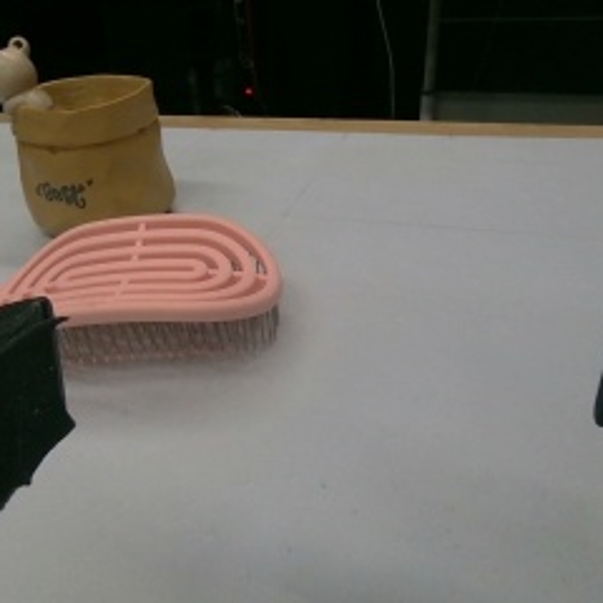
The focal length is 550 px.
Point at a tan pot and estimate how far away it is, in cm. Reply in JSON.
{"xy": [96, 177], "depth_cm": 28.5}
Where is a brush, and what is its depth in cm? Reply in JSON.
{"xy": [159, 282], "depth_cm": 21.3}
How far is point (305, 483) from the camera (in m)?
0.167
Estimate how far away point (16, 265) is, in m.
0.300
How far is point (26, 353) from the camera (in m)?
0.077
